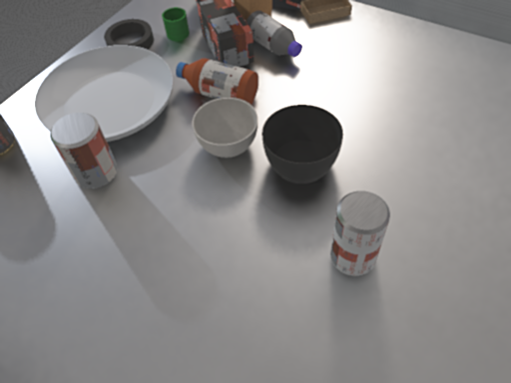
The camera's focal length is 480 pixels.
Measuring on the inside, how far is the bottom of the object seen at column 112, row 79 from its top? about 3.3 cm
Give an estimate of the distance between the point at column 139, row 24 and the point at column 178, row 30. about 9.6 cm
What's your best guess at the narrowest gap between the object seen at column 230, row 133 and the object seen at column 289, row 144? about 1.5 cm
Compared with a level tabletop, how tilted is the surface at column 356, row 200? about 0 deg
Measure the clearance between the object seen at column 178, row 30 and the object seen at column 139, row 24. about 2.7 cm
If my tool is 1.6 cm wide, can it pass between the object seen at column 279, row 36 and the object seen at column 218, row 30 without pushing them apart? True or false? false
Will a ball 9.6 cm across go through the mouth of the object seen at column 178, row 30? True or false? false
